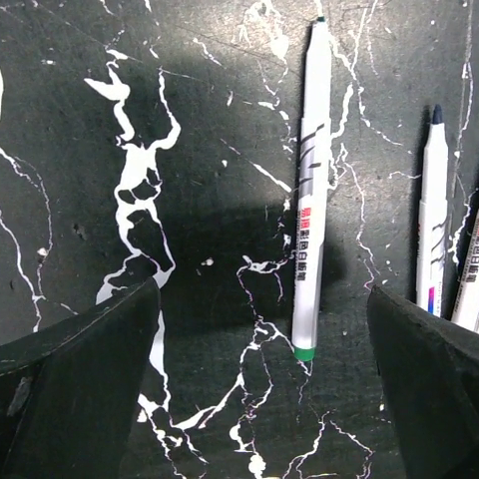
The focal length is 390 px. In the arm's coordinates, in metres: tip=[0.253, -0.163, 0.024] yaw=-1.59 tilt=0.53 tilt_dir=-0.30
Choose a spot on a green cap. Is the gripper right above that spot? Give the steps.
Green cap: pixel (304, 354)
Spot straight below the gripper: (256, 279)
Gap right in the picture ~ 0.019 m
Gap up in the picture ~ -0.032 m
Picture right, in the arm's axes = (cos(yaw), sin(yaw)) = (cos(-1.59), sin(-1.59)) = (-0.019, -1.000)
Picture up, in the arm's axes = (-sin(yaw), cos(yaw)) = (1.000, -0.019)
Move = gap right * picture right + gap up * picture up = 0.019 * (-0.019, -1.000) + (-0.032) * (1.000, -0.019) = (-0.032, -0.018) m
New position = tip + move = (0.253, -0.163) + (-0.032, -0.018) = (0.221, -0.181) m
Distance to move = sqrt((-0.032)**2 + (-0.018)**2) = 0.037 m
Lined up (within 0.02 m)? 0.037 >= 0.02, so no
